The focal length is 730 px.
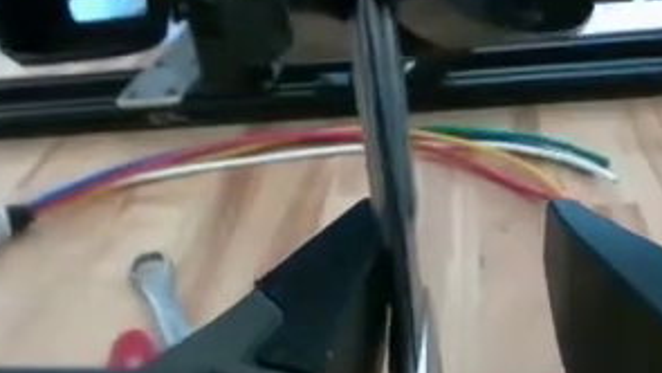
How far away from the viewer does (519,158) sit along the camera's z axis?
44.5 cm

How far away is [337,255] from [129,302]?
0.334 m

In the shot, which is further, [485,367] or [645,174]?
[645,174]

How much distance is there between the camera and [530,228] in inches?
15.47

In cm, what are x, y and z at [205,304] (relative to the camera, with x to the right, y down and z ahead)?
(-6.3, 5.9, 38.6)

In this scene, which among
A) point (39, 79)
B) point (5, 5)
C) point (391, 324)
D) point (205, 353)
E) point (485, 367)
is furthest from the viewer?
point (39, 79)

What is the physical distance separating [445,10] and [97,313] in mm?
339

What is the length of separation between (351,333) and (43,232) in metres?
0.431

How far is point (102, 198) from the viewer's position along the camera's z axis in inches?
19.23

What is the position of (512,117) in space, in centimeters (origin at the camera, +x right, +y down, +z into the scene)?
(12.5, -4.7, 48.9)

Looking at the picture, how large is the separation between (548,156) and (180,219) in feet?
0.746

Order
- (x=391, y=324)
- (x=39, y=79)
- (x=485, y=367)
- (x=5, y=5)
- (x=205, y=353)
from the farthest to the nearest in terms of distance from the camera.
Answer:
(x=39, y=79) → (x=485, y=367) → (x=5, y=5) → (x=391, y=324) → (x=205, y=353)

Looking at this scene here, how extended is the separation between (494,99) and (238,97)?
186 mm

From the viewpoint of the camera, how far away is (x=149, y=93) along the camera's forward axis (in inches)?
21.95

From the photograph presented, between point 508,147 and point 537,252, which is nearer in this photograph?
point 537,252

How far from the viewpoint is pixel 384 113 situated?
0.309ft

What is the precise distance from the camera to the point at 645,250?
83mm

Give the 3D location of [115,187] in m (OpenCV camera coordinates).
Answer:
(-0.140, -0.001, 0.495)

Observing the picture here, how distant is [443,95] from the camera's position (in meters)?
0.506

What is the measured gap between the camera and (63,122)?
0.572 metres

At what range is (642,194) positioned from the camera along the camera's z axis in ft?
1.302

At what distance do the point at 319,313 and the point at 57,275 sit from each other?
1.269 feet

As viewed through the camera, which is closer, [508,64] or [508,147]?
[508,147]
